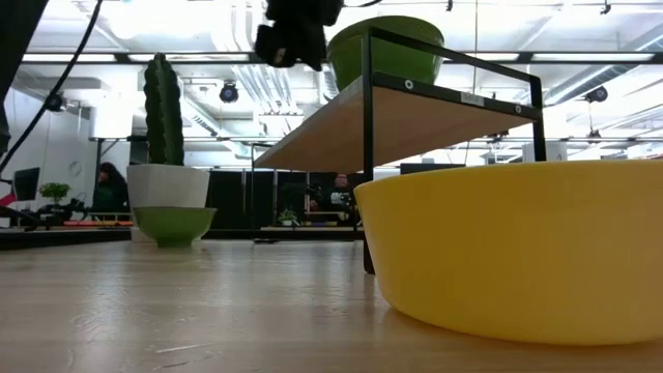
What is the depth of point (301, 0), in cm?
40.3
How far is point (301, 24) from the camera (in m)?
0.400
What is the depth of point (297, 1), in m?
0.401
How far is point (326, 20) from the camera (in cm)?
49.1
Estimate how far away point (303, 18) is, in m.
0.402
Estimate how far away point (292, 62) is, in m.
0.519
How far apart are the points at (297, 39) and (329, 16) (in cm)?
8.4
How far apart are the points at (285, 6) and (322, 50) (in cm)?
6.6
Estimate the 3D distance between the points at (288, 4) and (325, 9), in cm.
9.5
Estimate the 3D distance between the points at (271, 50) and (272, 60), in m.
0.014
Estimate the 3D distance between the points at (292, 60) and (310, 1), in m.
0.116
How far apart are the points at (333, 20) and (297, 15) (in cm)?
11.0
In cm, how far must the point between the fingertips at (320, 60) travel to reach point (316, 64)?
0.8
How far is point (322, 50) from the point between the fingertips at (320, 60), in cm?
1.4
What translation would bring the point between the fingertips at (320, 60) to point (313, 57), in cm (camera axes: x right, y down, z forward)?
-0.9, -0.7, 0.8
